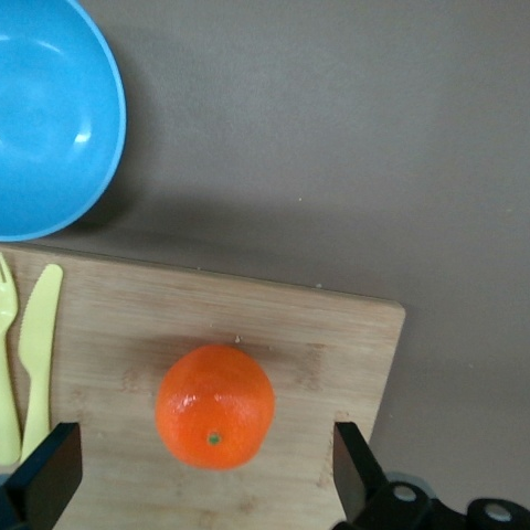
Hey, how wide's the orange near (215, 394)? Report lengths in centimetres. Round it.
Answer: That'd be about 7 centimetres.
